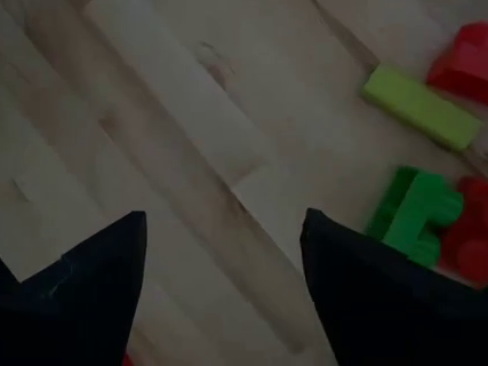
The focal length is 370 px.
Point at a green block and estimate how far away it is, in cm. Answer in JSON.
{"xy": [400, 95], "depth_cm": 24.3}
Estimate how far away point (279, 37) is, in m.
0.272
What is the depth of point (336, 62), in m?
0.265
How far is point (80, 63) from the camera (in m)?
0.304
